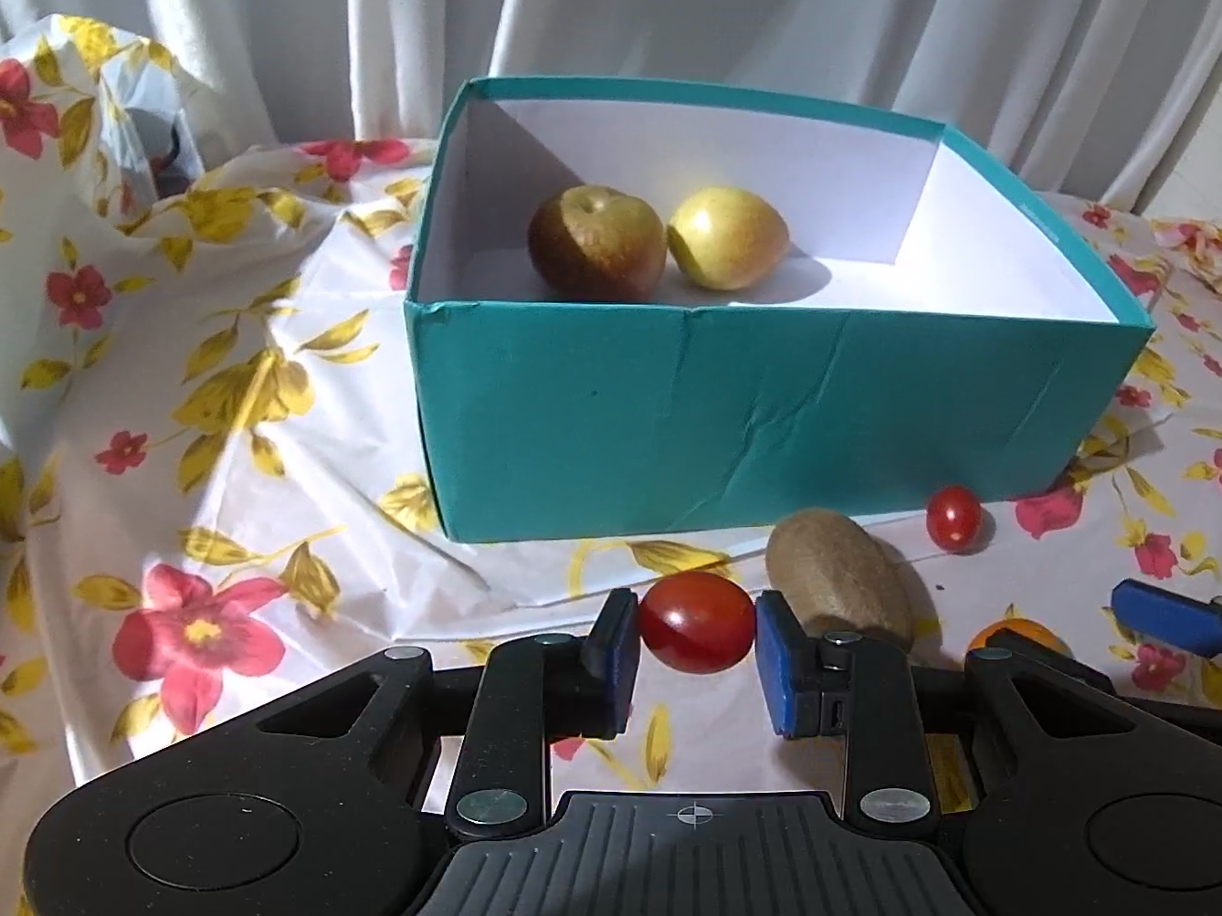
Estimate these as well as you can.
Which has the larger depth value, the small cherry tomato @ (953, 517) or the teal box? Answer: the small cherry tomato
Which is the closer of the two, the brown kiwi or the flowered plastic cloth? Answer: the brown kiwi
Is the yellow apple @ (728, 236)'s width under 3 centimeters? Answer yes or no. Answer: no
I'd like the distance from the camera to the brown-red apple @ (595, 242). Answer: 30.8 centimeters
